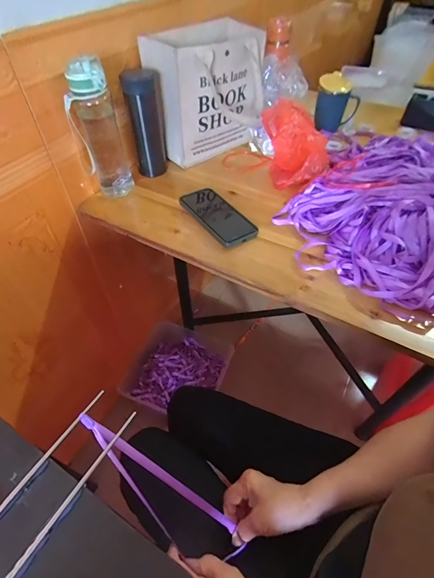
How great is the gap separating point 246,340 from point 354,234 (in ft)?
2.97

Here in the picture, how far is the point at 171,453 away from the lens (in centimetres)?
55.0

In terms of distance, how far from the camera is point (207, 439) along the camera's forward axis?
0.63 metres

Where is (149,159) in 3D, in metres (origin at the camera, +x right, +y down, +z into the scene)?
(-0.148, -0.283, 0.691)

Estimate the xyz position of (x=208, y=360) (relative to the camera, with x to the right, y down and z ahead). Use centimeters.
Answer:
(-3.0, 25.7, 113.4)

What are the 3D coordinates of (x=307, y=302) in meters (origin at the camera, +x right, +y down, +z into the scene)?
(0.136, 0.021, 0.478)

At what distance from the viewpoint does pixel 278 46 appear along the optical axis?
0.89 metres

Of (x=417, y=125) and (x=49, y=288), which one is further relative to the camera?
(x=417, y=125)

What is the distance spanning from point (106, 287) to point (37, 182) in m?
0.35

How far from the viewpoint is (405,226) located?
48.4 cm

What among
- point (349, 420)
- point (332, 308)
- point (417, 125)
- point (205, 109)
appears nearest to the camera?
point (332, 308)

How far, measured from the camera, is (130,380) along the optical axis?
1.01 meters

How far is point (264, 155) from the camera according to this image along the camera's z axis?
767 millimetres

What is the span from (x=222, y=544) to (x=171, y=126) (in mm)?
753

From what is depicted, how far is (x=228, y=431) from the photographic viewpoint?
2.053 ft

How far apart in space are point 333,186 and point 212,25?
20.62 inches

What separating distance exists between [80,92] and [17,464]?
1.754ft

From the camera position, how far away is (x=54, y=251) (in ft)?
2.10

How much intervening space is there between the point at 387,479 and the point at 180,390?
380 mm

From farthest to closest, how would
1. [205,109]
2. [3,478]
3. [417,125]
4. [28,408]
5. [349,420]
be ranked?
[349,420] → [417,125] → [28,408] → [205,109] → [3,478]

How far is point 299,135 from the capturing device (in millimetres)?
618

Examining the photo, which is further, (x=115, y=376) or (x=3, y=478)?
(x=115, y=376)

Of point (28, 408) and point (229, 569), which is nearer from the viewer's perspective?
point (229, 569)
